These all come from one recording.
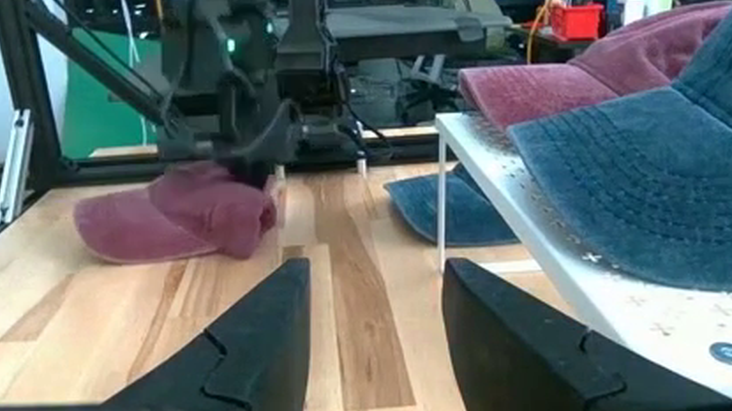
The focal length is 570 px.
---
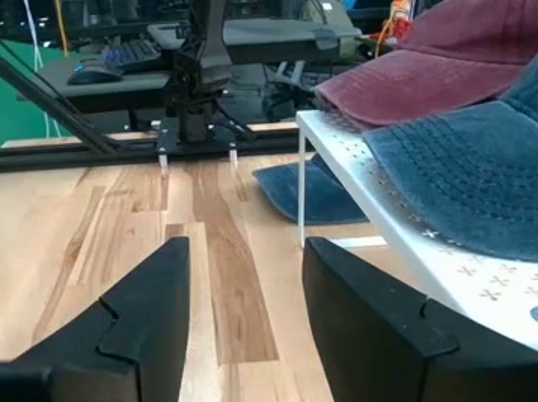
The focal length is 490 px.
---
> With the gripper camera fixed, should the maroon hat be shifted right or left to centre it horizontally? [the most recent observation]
left
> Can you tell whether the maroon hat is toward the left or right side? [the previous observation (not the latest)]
left
